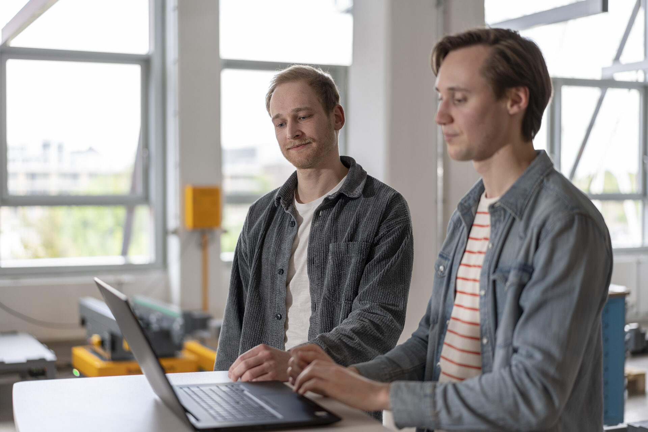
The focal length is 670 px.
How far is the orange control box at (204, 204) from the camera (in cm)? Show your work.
Endpoints: (201, 185), (201, 228)
True span: about 35.9 cm
Span in pixels = 228 - 185 = 43 px
Depth = focal length * true span / span in pixels = 670 * 35.9 / 43 = 559.4 cm
